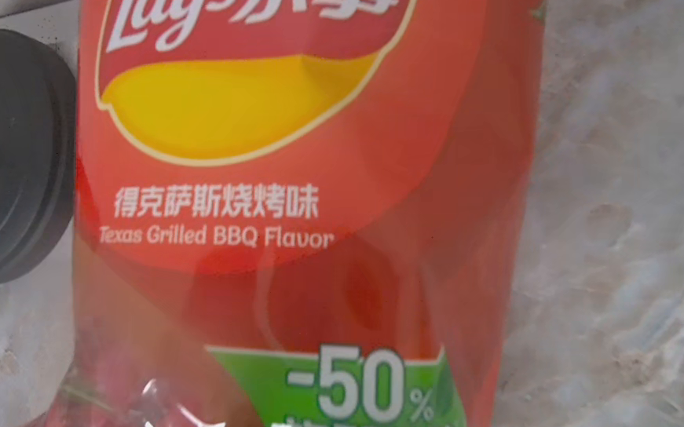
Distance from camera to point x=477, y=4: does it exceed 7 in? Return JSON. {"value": false}
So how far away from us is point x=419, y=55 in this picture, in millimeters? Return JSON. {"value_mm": 116}
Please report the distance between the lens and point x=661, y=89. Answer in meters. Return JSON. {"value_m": 0.161}
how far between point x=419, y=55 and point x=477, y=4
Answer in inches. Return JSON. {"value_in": 0.7}
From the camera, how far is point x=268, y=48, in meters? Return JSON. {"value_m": 0.117}
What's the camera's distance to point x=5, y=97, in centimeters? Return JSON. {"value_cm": 22.8}
